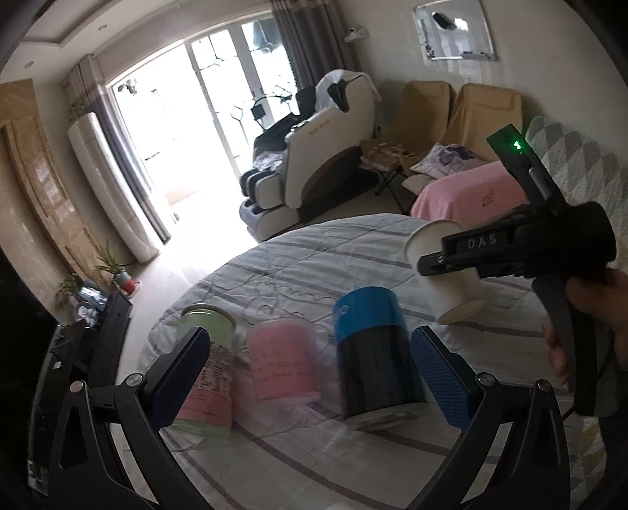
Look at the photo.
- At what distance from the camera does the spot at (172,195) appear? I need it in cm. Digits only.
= 255
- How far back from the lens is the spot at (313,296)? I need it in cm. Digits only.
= 28
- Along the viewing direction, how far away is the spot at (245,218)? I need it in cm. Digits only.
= 184
